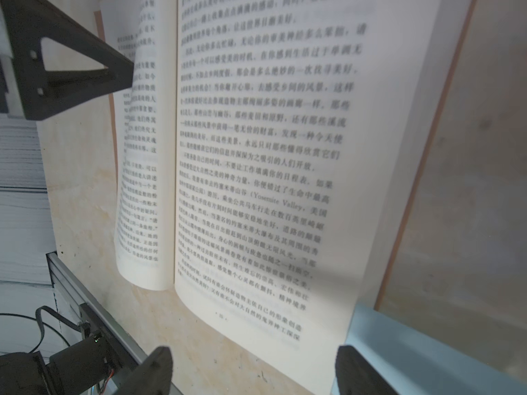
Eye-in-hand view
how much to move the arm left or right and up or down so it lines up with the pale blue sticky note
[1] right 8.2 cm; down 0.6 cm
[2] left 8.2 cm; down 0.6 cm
1
